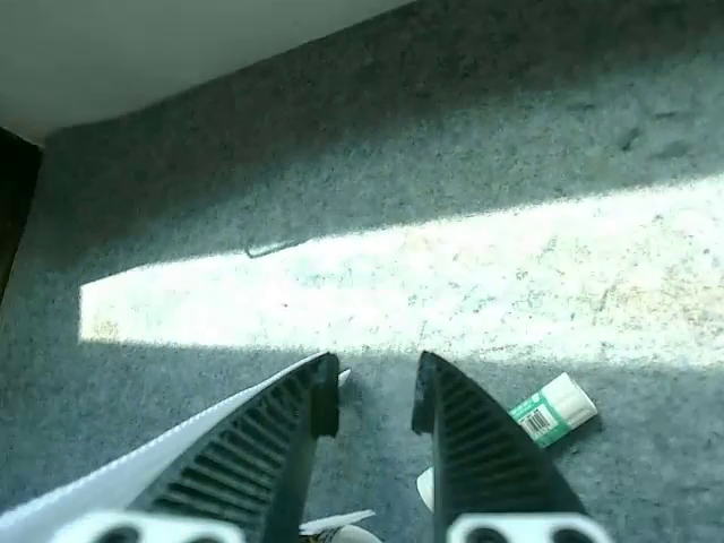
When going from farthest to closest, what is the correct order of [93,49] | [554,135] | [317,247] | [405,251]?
[93,49] > [317,247] > [405,251] > [554,135]

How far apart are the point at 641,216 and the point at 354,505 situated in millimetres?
192

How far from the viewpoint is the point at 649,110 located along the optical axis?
236 mm

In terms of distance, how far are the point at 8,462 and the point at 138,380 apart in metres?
0.18

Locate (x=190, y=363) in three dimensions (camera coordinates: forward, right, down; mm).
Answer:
(351, -126, 63)

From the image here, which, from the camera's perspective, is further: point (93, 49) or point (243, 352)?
point (93, 49)

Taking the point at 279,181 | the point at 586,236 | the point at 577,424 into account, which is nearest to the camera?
the point at 577,424

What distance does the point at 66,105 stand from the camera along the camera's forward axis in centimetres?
50.0

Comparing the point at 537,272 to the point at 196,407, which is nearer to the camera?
the point at 537,272

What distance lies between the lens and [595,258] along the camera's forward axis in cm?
22.8

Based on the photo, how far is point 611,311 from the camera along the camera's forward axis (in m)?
0.22

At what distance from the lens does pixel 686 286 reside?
0.676 ft

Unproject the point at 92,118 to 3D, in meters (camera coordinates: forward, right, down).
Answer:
(0.519, -0.286, -0.156)

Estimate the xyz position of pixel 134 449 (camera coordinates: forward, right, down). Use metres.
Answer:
(0.356, -0.167, 0.124)

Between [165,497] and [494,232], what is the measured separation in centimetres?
20.9

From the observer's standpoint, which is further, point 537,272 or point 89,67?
point 89,67

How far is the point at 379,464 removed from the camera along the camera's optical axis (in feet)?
0.83

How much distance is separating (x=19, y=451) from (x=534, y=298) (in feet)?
1.47

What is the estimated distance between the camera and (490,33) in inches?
11.71

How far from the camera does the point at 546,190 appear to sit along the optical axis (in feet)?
0.82

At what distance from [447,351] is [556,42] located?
0.570ft

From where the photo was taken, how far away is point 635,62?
0.25 m
